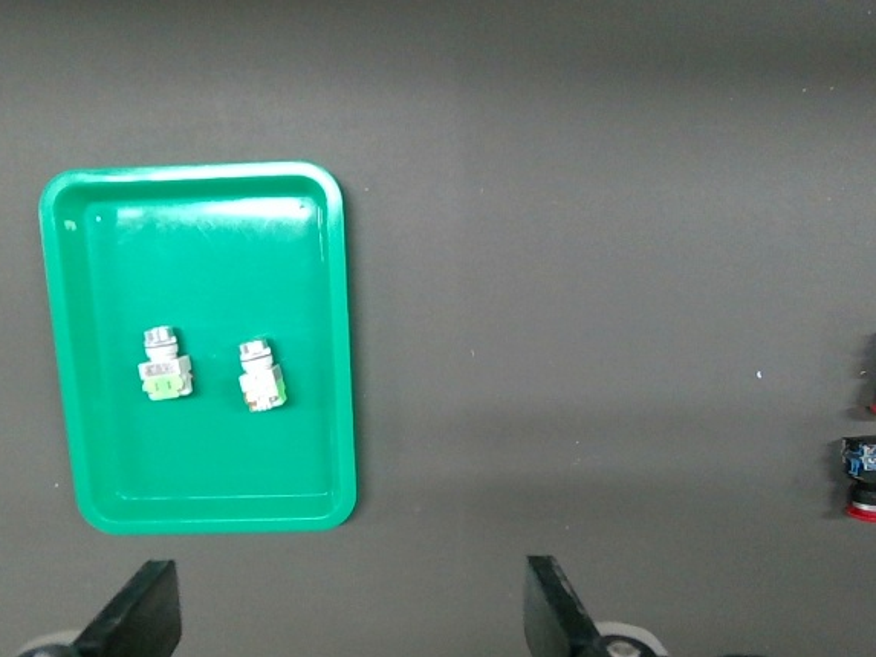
(1) In the approach direction, what's the distance between the fingertips and the green tray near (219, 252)?
(A) 38.8 centimeters (B) 62.2 centimeters
Solution: A
(2) The gripper should point straight at the green tray. How far must it move in each in-plane direction?
(A) right by 14.7 centimeters; down by 13.9 centimeters (B) right by 14.7 centimeters; up by 13.9 centimeters (C) left by 14.7 centimeters; up by 13.9 centimeters (D) left by 14.7 centimeters; down by 13.9 centimeters
Solution: C
